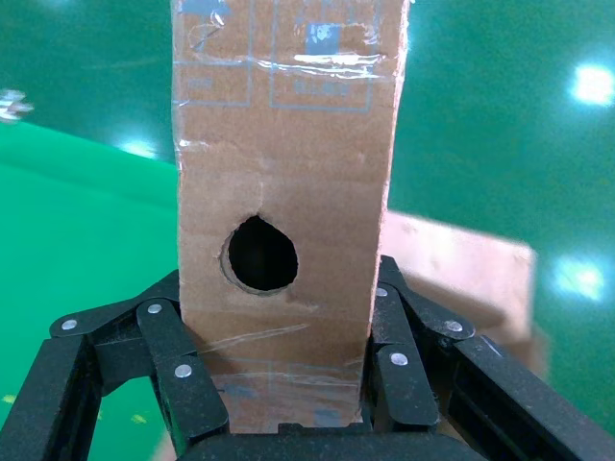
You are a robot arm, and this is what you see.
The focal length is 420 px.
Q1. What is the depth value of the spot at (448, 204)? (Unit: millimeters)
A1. 590

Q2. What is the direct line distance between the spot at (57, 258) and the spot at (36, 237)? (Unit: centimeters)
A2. 4.5

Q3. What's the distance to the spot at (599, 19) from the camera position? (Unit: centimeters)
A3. 66.8

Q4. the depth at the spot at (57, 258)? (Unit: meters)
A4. 0.543

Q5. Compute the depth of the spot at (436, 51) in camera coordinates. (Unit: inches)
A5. 25.6

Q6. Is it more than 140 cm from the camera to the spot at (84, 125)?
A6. No.

